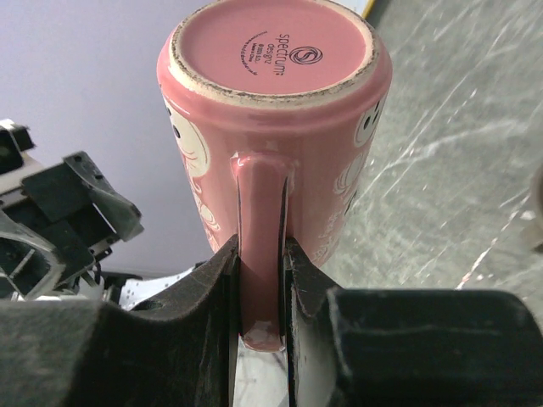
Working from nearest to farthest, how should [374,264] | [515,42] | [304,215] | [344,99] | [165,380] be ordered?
[165,380], [344,99], [304,215], [515,42], [374,264]

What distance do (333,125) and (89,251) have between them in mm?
284

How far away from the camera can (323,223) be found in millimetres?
140

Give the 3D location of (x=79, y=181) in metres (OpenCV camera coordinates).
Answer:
(-0.187, -0.018, 0.312)

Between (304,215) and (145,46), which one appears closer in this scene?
(304,215)

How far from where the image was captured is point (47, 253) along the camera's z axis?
0.865 feet

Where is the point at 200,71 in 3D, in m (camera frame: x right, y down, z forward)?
(-0.025, -0.042, 0.107)

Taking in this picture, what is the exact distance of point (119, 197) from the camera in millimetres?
286

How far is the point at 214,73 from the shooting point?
0.351 ft

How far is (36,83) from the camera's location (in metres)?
0.61

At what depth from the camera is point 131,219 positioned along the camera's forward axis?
284mm

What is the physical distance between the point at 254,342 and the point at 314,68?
10.0cm

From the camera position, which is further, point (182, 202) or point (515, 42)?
point (182, 202)

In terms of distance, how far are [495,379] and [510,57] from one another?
1.113ft

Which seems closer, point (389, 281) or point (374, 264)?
point (389, 281)

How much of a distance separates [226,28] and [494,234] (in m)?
0.26

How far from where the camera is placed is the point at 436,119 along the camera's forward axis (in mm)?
344

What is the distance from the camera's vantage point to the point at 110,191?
0.29 m

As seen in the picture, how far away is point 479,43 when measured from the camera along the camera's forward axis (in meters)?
0.31

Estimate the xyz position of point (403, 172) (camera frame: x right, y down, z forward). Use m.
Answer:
(0.141, -0.032, 0.373)

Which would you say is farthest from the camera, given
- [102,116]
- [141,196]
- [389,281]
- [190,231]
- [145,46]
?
[190,231]

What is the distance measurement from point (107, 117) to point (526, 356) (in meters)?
0.75

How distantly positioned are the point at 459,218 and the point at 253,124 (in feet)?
0.86
